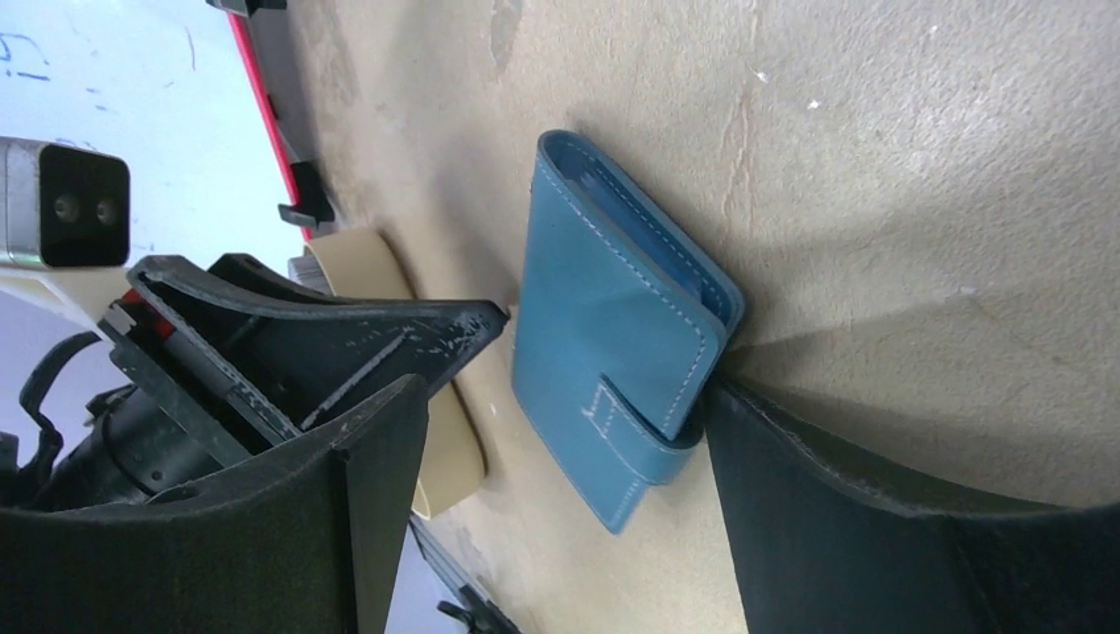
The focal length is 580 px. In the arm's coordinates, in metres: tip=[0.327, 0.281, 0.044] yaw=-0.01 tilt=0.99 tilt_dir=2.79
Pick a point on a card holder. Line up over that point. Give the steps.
Card holder: at (631, 309)
Where the gripper would land: (602, 367)
Offset right in the image ~ 0.009 m
Offset up in the image ~ 0.023 m
Image right, in the arm's axes = (cos(yaw), sin(yaw)) = (cos(-0.01), sin(-0.01)) = (1.000, -0.010)
Image up, in the arm's axes = (-sin(yaw), cos(yaw)) = (0.010, 1.000)
Move = offset right * image right + offset up * image up = 0.009 * (1.000, -0.010) + 0.023 * (0.010, 1.000) = (0.009, 0.023) m
Goal = tip + move = (0.327, 0.281) + (0.009, 0.023) = (0.336, 0.304) m
Distance to move = sqrt(0.009**2 + 0.023**2) = 0.025 m
Lined up to begin with (within 0.02 m)? 0.025 >= 0.02, so no
